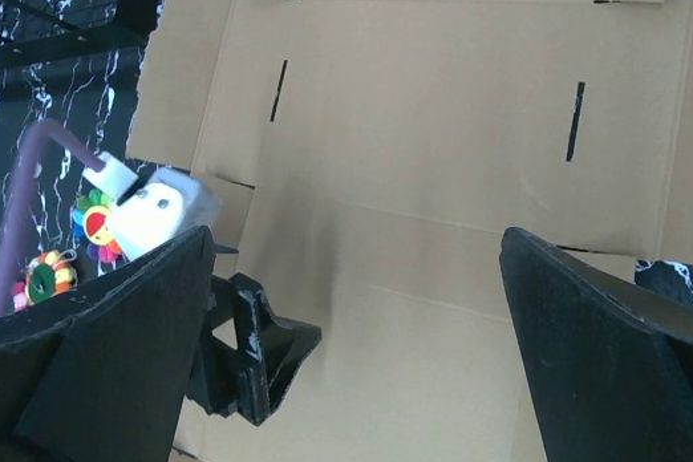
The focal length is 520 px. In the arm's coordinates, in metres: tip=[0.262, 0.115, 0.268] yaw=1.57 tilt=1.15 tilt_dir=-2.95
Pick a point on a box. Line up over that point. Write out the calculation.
Box: at (418, 90)
Going straight down, the gripper lands at: (499, 274)
Error right in the picture ~ -0.053 m
Error up in the picture ~ 0.147 m
Picture right, in the arm's axes = (cos(yaw), sin(yaw)) = (cos(1.57), sin(1.57)) = (0.001, 1.000)
Picture up, in the arm's axes = (-sin(yaw), cos(yaw)) = (-1.000, 0.001)
Move = error right * picture right + error up * picture up = -0.053 * (0.001, 1.000) + 0.147 * (-1.000, 0.001) = (-0.147, -0.053) m
Target = tip + move = (0.262, 0.115) + (-0.147, -0.053) = (0.115, 0.062) m
Length of the move = sqrt((-0.147)**2 + (-0.053)**2) = 0.156 m
Lined up to begin with (within 0.02 m)? 0.156 >= 0.02, so no
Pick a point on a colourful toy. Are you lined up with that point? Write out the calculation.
Colourful toy: at (92, 213)
Going straight down, the gripper lands at: (499, 274)
Error right in the picture ~ -0.381 m
Error up in the picture ~ 0.068 m
Picture right, in the arm's axes = (cos(yaw), sin(yaw)) = (cos(1.57), sin(1.57)) = (0.001, 1.000)
Picture up, in the arm's axes = (-sin(yaw), cos(yaw)) = (-1.000, 0.001)
Move = error right * picture right + error up * picture up = -0.381 * (0.001, 1.000) + 0.068 * (-1.000, 0.001) = (-0.068, -0.381) m
Target = tip + move = (0.262, 0.115) + (-0.068, -0.381) = (0.194, -0.266) m
Length of the move = sqrt((-0.068)**2 + (-0.381)**2) = 0.387 m
Lined up (within 0.02 m)? 0.387 >= 0.02, so no
